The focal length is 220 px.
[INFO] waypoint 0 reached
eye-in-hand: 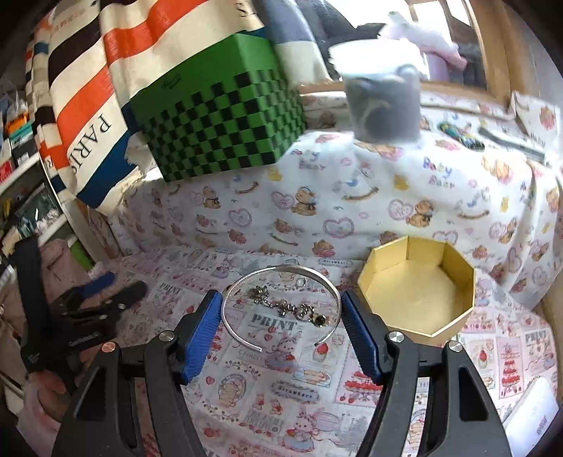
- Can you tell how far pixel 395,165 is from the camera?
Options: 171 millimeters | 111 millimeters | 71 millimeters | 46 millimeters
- 171 millimeters
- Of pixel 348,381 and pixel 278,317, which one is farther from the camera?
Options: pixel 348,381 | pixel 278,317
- pixel 278,317
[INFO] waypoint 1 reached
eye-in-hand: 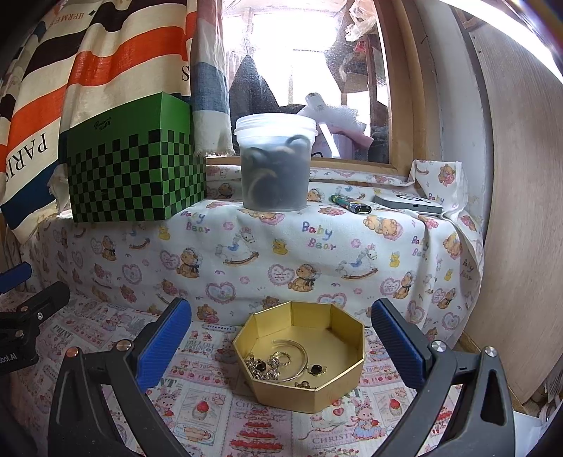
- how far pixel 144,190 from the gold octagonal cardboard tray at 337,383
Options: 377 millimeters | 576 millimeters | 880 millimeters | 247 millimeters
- 247 millimeters
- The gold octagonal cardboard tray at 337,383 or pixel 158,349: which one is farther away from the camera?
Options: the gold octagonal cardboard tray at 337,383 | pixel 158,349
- the gold octagonal cardboard tray at 337,383
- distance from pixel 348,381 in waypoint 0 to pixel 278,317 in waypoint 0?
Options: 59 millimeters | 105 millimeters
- 105 millimeters
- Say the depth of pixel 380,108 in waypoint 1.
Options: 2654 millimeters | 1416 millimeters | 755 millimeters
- 755 millimeters
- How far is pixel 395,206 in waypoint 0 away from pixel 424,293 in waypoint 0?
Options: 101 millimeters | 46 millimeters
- 101 millimeters
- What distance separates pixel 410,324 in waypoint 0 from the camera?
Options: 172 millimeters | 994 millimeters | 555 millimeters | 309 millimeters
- 172 millimeters
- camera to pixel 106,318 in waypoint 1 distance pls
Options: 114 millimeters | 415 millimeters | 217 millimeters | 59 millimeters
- 217 millimeters
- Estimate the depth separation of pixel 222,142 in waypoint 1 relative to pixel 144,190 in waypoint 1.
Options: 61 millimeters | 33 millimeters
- 61 millimeters
